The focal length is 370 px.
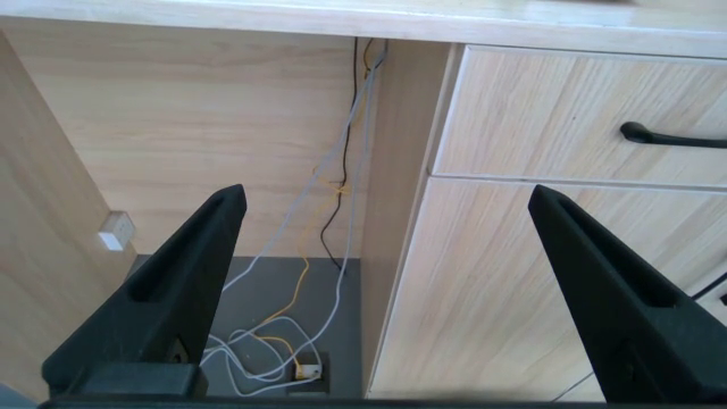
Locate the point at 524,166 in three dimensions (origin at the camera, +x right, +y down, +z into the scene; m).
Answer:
(0.139, -0.045, 0.337)

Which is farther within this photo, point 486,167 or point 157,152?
point 157,152

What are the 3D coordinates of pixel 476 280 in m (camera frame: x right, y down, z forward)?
(0.138, 0.077, 0.477)

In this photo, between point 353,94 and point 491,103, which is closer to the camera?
point 491,103

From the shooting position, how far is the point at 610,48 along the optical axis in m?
0.260

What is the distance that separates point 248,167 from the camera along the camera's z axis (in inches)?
39.50

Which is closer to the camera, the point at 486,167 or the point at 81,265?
the point at 486,167

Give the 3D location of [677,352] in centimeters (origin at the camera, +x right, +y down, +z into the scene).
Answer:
(5.8, 2.5, 7.3)

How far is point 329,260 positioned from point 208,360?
0.450m

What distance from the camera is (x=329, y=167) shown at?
3.283 ft

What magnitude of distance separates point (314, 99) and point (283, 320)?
2.105 feet

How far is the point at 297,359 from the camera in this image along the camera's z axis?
1.065 m

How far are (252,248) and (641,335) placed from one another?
4.064ft

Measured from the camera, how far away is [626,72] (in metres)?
0.272

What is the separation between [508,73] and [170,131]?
869 mm

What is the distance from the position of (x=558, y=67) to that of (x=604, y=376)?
23.9 centimetres

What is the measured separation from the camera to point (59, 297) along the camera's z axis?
0.929 m

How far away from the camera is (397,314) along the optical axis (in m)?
0.547

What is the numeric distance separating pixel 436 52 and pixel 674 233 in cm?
32.3

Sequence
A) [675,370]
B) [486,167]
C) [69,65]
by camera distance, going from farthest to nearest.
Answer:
[69,65] > [486,167] > [675,370]

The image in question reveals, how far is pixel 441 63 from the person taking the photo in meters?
0.291

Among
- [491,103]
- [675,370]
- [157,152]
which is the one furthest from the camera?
[157,152]

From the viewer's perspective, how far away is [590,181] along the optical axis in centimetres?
35.2
